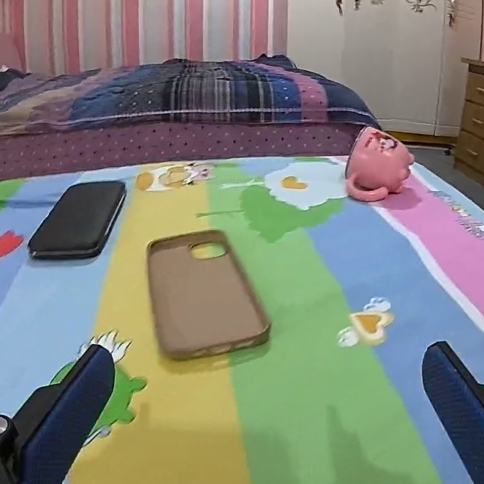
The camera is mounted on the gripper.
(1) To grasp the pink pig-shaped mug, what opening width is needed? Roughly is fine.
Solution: 8 centimetres
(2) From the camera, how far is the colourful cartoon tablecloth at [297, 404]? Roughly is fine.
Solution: 20 centimetres
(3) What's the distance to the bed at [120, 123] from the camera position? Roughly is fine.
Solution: 108 centimetres
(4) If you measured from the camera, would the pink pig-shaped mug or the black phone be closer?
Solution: The black phone
